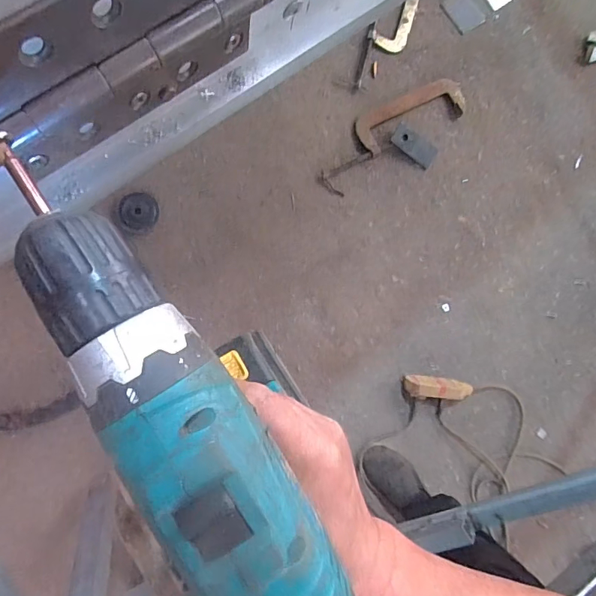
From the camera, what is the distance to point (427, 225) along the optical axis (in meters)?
1.211

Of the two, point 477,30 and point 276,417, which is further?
point 477,30

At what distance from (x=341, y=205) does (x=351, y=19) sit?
88.3cm

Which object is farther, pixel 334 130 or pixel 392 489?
pixel 334 130

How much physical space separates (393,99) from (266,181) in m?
0.419

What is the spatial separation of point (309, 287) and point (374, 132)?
17.68 inches

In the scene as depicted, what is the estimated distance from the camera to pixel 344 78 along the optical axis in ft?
3.964

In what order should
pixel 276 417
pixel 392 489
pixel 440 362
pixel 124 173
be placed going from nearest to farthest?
pixel 276 417 → pixel 124 173 → pixel 392 489 → pixel 440 362

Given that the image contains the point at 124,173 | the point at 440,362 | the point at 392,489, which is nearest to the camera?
the point at 124,173

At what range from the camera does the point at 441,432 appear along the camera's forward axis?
1158mm

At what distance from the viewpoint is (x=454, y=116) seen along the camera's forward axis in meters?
1.246

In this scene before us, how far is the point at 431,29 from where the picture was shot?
49.63 inches

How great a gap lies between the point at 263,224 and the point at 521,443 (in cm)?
90.0

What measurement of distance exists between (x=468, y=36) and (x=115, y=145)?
1.349 metres

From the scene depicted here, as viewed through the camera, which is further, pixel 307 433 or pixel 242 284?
pixel 242 284

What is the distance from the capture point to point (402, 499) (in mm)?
1064

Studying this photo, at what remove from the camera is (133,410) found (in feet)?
0.467

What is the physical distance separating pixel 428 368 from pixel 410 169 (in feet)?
1.740

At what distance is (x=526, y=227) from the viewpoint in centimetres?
126.5

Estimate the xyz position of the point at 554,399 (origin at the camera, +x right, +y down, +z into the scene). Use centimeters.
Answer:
(70.3, 27.9, 123.3)

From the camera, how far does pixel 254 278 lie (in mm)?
1114

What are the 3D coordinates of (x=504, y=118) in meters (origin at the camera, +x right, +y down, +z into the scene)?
(0.595, -0.518, 1.296)

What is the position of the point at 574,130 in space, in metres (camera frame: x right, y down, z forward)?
(0.809, -0.488, 1.316)
